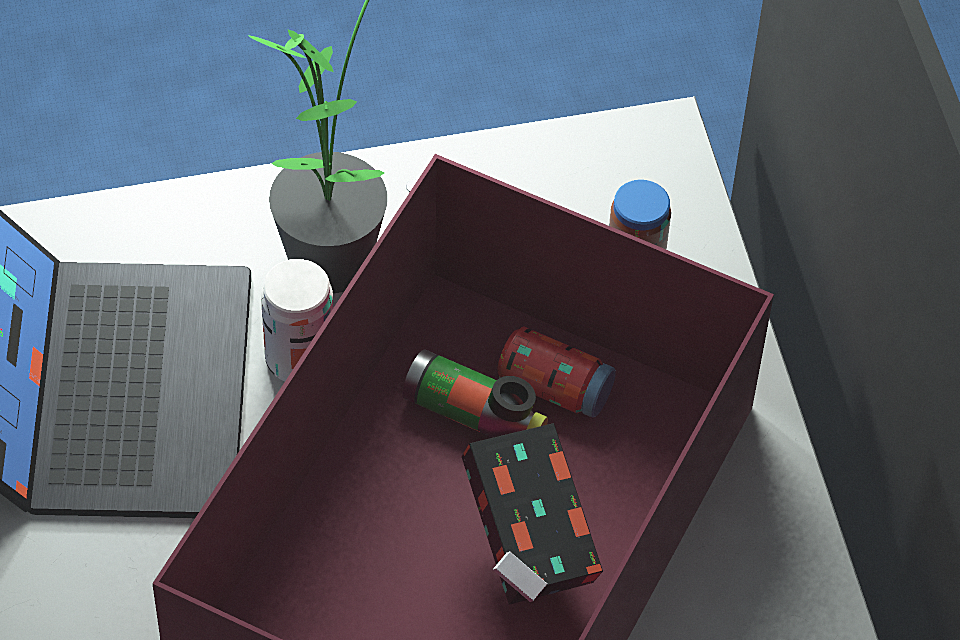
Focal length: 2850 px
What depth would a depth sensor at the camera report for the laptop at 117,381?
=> Approx. 3.16 meters.
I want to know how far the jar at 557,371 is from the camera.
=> Approx. 3.12 meters.
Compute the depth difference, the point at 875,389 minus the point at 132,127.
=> Approx. -1.07 meters.
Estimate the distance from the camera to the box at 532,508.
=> Approx. 2.96 meters.
